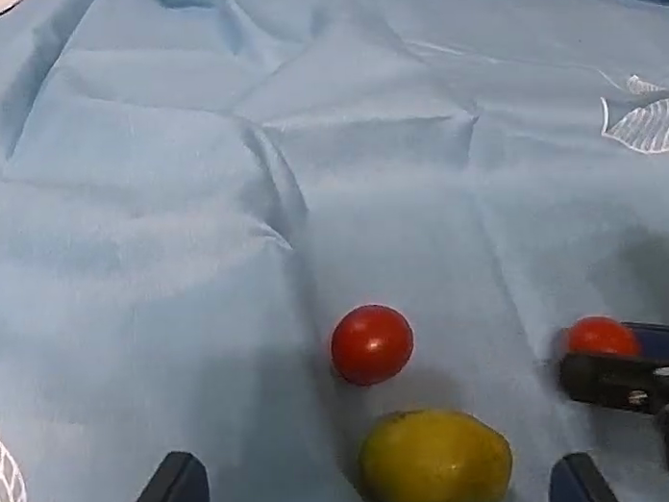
**Question:** The yellow-green fruit at <421, 461> is where the blue flowered cloth at <223, 87> needs to go. Does it have to move closer to the camera or farther from the camera?
**Answer:** Closer.

**Question:** Camera-relative depth: does the blue flowered cloth at <223, 87> move closer or farther to get to the red tomato at <373, 338>?
**Answer:** Closer.

**Question:** Imagine someone sliding the blue flowered cloth at <223, 87> over to the red tomato at <373, 338>. Right or left, in the image?
**Answer:** Right.

**Question:** which way does the blue flowered cloth at <223, 87> need to move to get to the yellow-green fruit at <421, 461>? left or right?
**Answer:** Right.

**Question:** which way does the blue flowered cloth at <223, 87> move in the image to get to the yellow-green fruit at <421, 461>, up or down?
**Answer:** Down.

**Question:** Would the gripper, opening to 4.9 cm, be too small for the red tomato at <373, 338>?
**Answer:** No.

**Question:** Hey, in this wrist-cam shot, is the yellow-green fruit at <421, 461> down or up from the red tomato at <373, 338>?
**Answer:** Down.

